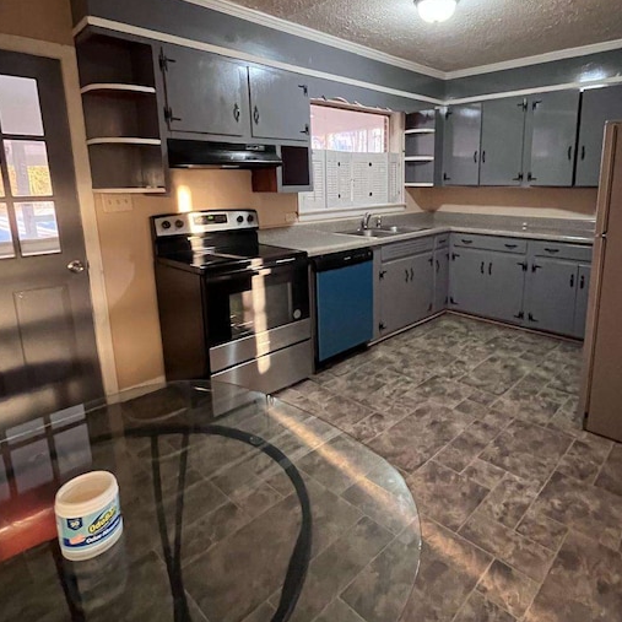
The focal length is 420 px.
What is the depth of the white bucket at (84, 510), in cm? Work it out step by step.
Endpoints: (88, 472), (88, 559)
Physical span ≈ 22.1 cm
Apparent span = 559 - 472 = 87 px
Distance = focal length * physical span / apparent span = 420 * 22.1 / 87 = 106.7 cm
